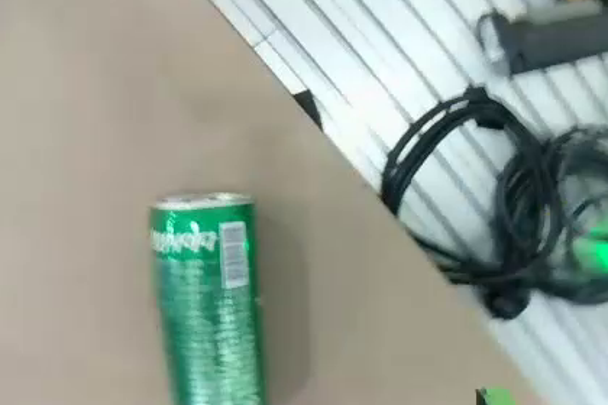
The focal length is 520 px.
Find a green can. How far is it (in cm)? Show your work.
Pixel: (204, 245)
Edge pixels: (164, 330), (260, 324)
Size in pixels = √((260 - 164)² + (330 - 324)²) = 96 px
Actual size ≈ 4.4 cm
Distance = focal length · actual size / size in pixels = 520 · 4.4 / 96 = 23.8 cm
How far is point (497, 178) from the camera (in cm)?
40.5
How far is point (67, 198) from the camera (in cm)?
24.8
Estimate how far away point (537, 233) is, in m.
0.381
